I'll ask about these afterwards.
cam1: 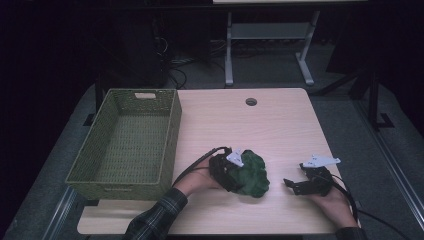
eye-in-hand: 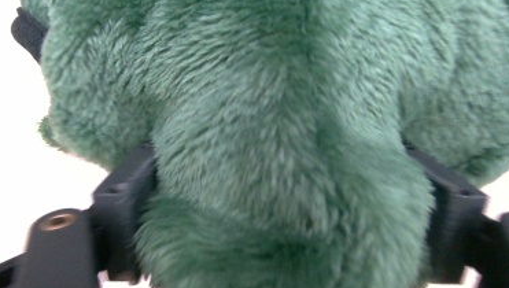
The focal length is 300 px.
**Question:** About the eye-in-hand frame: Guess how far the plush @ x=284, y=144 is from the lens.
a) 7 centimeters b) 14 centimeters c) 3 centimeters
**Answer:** a) 7 centimeters

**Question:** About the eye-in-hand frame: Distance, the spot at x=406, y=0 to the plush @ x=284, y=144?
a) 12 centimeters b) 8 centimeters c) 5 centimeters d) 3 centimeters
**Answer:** c) 5 centimeters

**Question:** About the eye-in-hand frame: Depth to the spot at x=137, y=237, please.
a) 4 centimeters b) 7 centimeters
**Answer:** b) 7 centimeters

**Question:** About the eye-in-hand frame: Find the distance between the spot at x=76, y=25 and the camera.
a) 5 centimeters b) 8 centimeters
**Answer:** b) 8 centimeters

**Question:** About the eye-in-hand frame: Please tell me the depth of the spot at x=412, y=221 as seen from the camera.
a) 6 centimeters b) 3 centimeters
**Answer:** a) 6 centimeters

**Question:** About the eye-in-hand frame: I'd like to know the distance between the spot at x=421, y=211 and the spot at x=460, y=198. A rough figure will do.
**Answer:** 1 centimeter

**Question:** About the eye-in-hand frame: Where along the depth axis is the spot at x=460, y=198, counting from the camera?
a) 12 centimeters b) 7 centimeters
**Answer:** b) 7 centimeters

